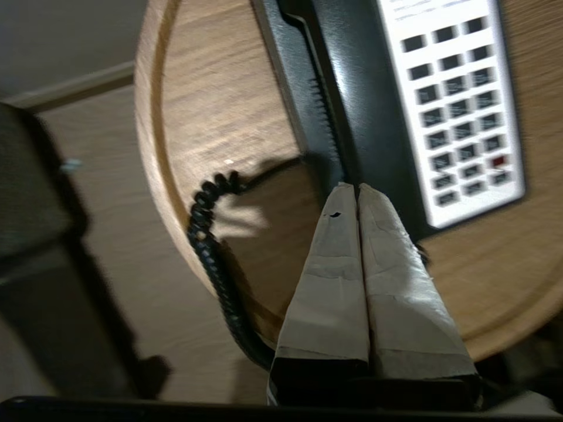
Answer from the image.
At which pixel can you see the handset, and how far away, in inches?

x=354, y=87, 9 inches

In the actual world, the surface at x=204, y=308 is how far from the surface at x=87, y=56? A rough figure will do. Reply in plain English.

The surface at x=204, y=308 and the surface at x=87, y=56 are 22 inches apart.

